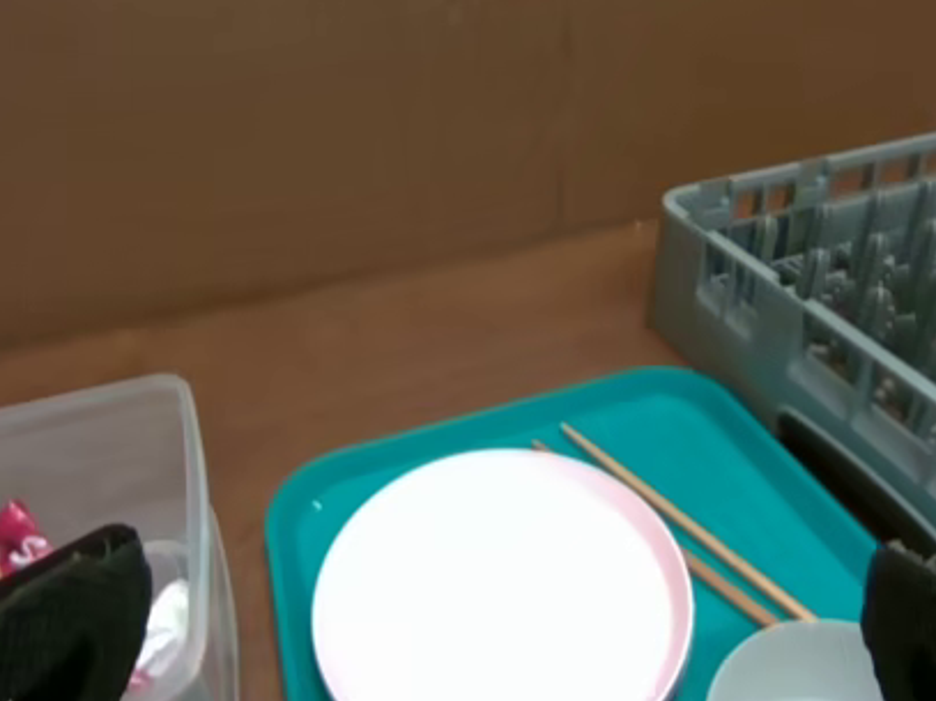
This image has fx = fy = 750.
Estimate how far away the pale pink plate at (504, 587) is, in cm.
37.5
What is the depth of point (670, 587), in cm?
37.5
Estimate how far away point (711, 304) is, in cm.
51.9
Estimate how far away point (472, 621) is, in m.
0.372
